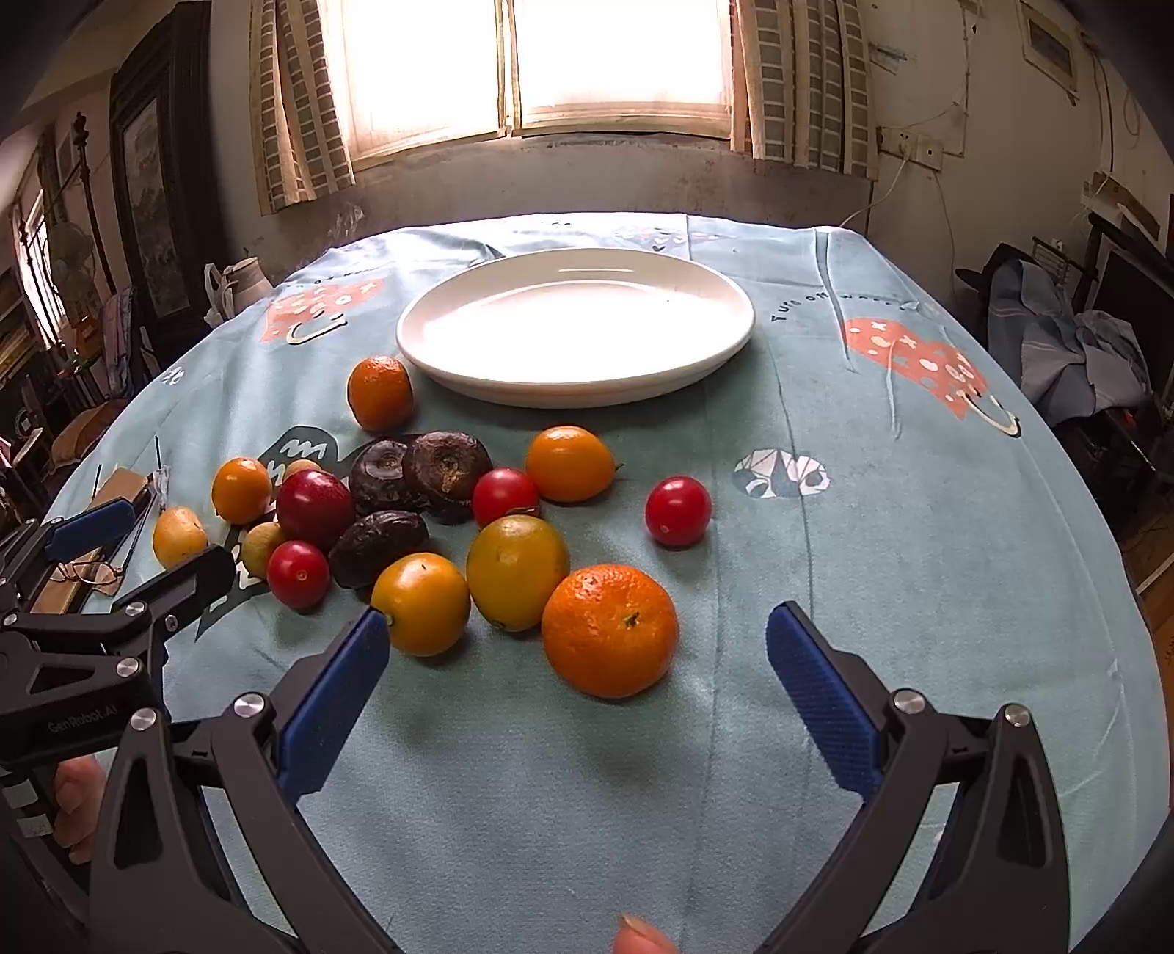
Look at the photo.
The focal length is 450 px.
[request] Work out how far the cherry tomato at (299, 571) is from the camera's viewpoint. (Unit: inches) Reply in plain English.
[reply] From where the picture was taken, the cherry tomato at (299, 571) is about 6.4 inches away.
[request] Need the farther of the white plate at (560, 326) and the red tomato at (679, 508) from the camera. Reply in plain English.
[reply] Looking at the white plate at (560, 326) and the red tomato at (679, 508), the one further back is the white plate.
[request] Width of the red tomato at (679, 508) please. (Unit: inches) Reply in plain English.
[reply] To grasp the red tomato at (679, 508), the gripper must open about 1.1 inches.
